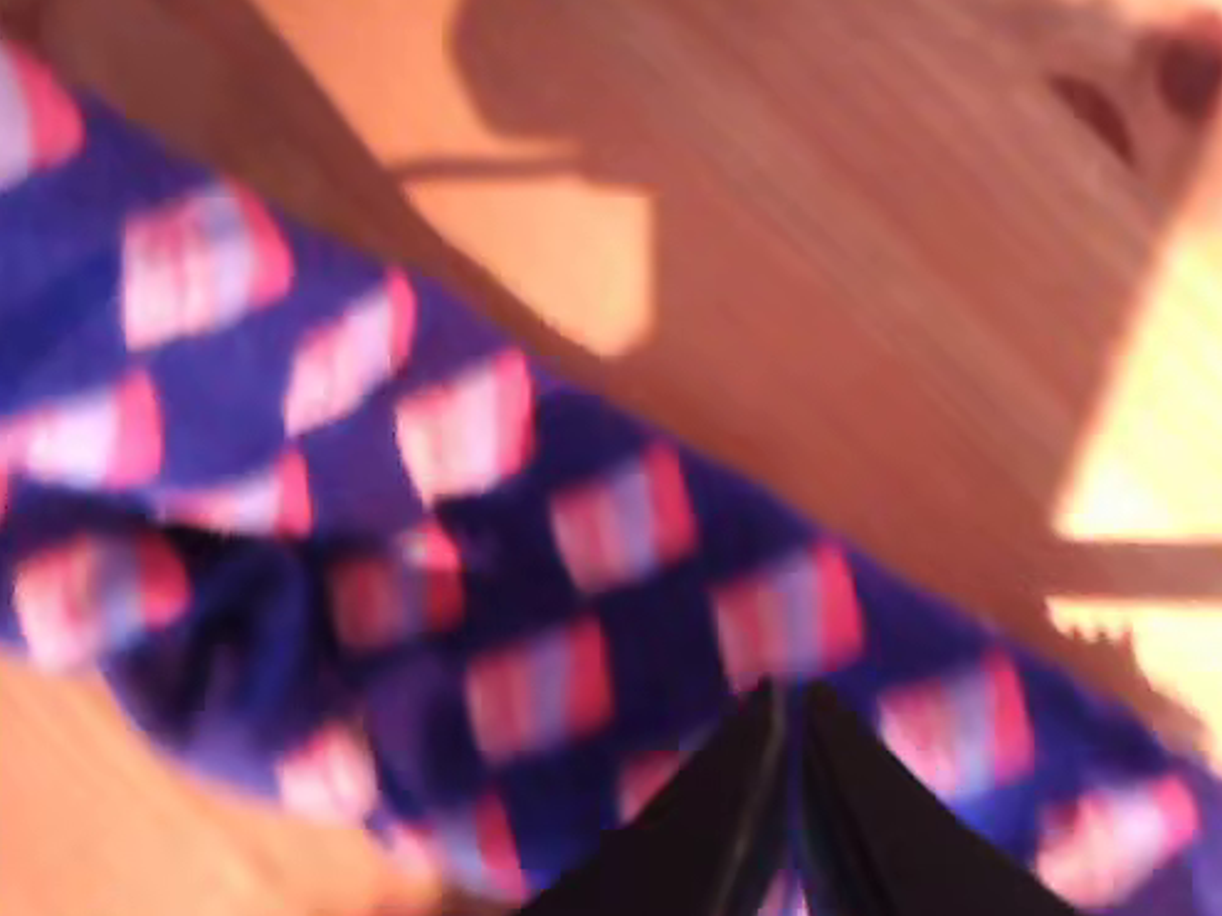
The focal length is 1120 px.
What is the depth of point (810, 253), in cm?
18.0
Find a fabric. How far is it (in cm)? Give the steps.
Location: (583, 601)
Opposite edges: (390, 849), (639, 422)
Size in the image = √((639 - 390)² + (849 - 422)²) = 494 px
Actual size ≈ 7.3 cm
Depth = focal length · actual size / size in the image = 1120 · 7.3 / 494 = 16.6 cm
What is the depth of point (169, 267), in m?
0.151
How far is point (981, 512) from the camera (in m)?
0.181
